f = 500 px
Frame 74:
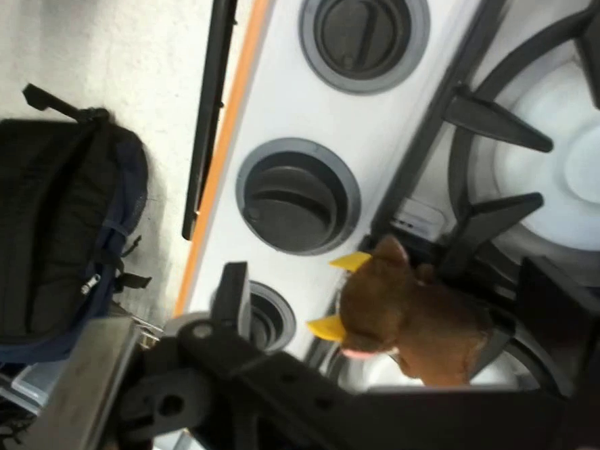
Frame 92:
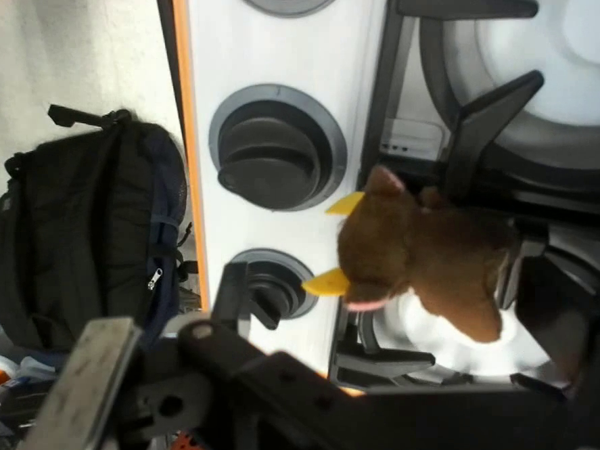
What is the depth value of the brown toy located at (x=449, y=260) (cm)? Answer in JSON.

{"answer_cm": 15.8}

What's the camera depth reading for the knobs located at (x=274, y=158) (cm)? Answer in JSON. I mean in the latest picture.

{"answer_cm": 18.2}

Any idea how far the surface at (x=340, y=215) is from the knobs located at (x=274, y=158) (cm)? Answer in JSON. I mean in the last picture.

{"answer_cm": 4.6}

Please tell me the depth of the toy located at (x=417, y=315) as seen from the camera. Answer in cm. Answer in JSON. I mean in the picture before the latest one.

{"answer_cm": 18.9}

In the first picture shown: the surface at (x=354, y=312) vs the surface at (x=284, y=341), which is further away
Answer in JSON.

{"answer": "surface at (x=284, y=341)"}

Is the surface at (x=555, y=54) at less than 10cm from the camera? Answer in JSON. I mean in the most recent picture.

{"answer": false}

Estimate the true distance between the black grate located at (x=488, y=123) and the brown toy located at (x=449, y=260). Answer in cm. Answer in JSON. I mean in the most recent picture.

{"answer_cm": 4.6}

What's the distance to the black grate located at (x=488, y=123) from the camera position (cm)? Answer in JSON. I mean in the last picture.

{"answer_cm": 15.9}

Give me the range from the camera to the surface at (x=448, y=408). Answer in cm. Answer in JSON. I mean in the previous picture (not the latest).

{"answer_cm": 8.8}

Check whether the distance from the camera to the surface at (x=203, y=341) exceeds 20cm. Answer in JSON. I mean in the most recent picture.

{"answer": false}

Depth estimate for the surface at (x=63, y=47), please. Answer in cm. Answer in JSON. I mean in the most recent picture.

{"answer_cm": 80.8}

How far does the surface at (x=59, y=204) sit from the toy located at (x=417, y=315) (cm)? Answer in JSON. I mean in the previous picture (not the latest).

{"answer_cm": 70.1}

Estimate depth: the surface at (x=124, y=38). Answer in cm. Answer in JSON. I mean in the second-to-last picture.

{"answer_cm": 77.7}

